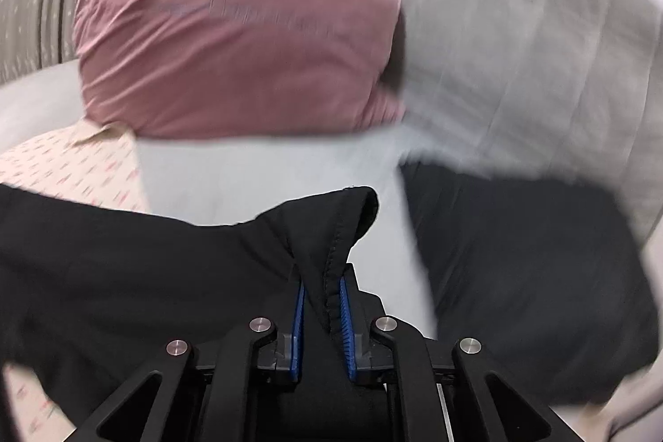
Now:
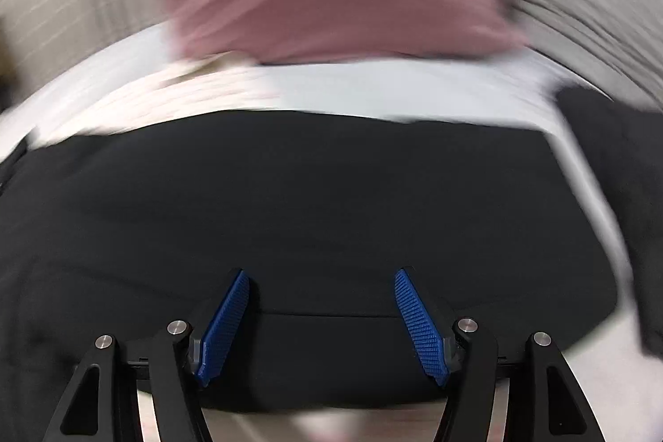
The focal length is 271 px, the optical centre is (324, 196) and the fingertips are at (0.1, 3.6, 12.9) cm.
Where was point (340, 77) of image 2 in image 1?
[199, 158]
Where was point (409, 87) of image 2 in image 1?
[259, 168]
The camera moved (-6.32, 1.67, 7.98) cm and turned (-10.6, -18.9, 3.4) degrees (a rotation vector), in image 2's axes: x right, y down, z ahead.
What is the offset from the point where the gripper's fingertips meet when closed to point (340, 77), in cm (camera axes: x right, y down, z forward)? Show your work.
In image 1: (199, 158)
Lens distortion: too large to triangulate
Depth by eye ≈ 28.2 cm
Right of the camera ≈ 1.8 cm
Down from the camera ≈ -13.3 cm
Offset = (right, down, depth) − fingertips = (1.8, -13.3, 28.2) − (0.1, 3.6, 12.9) = (1.7, -16.9, 15.3) cm
Is that point where the fingertips would close? no
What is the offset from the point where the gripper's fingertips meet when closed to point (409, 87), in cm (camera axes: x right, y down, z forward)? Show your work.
In image 1: (259, 168)
Lens distortion: too large to triangulate
Depth by eye ≈ 26.1 cm
Right of the camera ≈ 9.0 cm
Down from the camera ≈ -11.5 cm
Offset = (right, down, depth) − fingertips = (9.0, -11.5, 26.1) − (0.1, 3.6, 12.9) = (8.9, -15.1, 13.2) cm
Is that point where the fingertips would close? no
